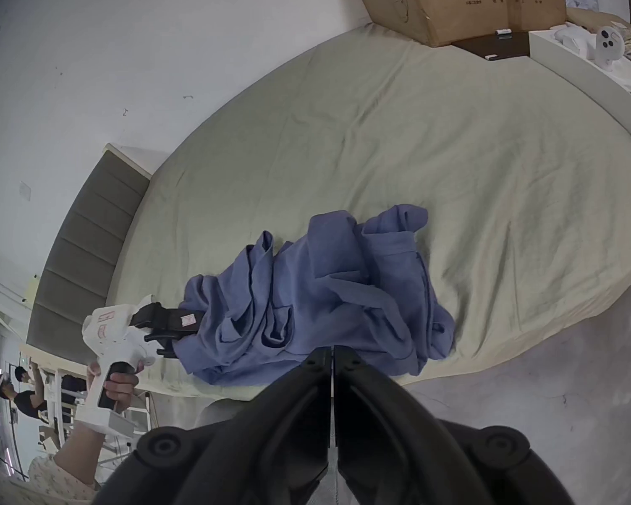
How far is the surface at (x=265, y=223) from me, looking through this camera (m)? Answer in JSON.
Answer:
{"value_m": 0.363}
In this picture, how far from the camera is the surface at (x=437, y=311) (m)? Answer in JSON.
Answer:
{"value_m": 0.176}
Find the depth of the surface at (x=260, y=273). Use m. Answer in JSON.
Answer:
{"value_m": 0.253}
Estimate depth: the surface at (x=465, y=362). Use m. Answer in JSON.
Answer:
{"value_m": 0.167}
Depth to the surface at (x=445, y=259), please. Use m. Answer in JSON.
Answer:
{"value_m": 0.205}
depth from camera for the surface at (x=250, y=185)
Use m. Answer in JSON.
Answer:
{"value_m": 0.441}
